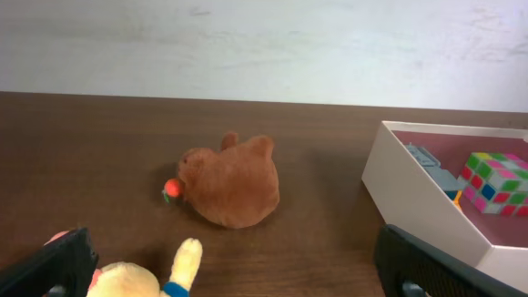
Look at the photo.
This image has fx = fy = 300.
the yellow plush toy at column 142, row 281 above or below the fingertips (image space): Below
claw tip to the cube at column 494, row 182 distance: 398 mm
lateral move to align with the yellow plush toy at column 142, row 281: Left 65 mm
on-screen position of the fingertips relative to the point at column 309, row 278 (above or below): Above
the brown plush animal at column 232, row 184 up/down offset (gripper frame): Down 101 mm
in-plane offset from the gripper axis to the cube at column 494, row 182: Right 306 mm, then down 129 mm
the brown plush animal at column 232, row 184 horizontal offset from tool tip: Left 5 mm
